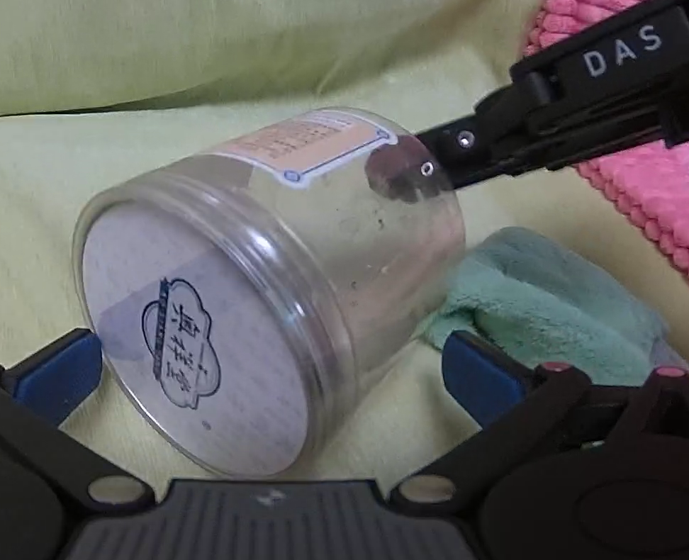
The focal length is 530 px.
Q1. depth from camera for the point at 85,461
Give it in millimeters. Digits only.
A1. 69

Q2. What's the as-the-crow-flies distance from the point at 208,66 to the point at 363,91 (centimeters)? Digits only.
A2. 13.7

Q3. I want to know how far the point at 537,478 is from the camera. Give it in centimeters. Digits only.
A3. 6.8

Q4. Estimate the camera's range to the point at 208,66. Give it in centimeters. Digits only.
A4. 34.1

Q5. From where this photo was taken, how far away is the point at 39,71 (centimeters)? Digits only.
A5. 29.9

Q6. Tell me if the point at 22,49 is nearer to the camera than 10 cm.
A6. No.

